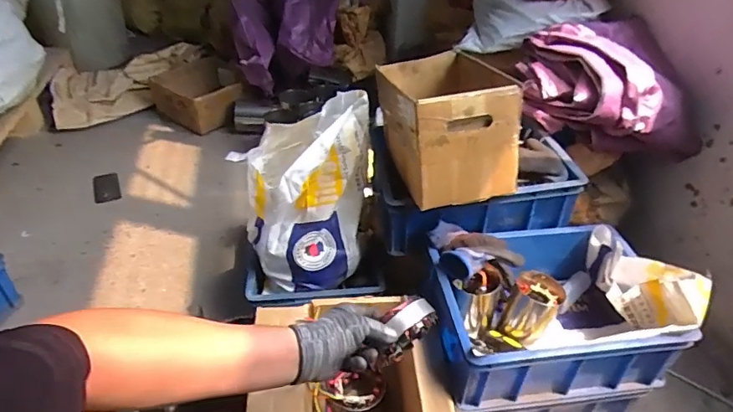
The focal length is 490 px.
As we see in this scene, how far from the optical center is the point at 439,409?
31.32 inches

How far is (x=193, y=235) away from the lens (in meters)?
1.338

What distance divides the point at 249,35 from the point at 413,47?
0.585 meters

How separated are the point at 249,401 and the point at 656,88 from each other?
98.9 centimetres

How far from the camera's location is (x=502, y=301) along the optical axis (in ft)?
3.160

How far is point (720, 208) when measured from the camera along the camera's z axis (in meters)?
1.116

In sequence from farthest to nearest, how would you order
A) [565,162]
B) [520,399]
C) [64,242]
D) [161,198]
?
1. [161,198]
2. [64,242]
3. [565,162]
4. [520,399]

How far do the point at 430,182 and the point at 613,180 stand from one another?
614 millimetres

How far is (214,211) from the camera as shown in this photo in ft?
4.547

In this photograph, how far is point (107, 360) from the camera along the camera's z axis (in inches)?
18.62

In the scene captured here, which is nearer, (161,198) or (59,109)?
(161,198)

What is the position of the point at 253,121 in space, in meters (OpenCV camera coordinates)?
(-0.400, -0.299, 1.728)

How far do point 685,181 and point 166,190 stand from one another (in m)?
1.427

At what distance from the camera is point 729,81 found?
105.5cm

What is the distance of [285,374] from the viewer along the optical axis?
1.837 ft

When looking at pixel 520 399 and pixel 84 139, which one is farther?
pixel 84 139

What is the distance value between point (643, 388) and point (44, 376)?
904 millimetres

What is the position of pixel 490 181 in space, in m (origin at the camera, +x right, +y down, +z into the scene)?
(0.220, -0.044, 0.869)

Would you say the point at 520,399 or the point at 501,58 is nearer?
the point at 520,399

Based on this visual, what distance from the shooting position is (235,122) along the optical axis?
68.47 inches

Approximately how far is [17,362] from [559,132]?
107.1 centimetres

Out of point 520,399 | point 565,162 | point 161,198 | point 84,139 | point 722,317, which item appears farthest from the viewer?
point 84,139

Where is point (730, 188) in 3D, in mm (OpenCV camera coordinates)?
(802, -38, 1078)
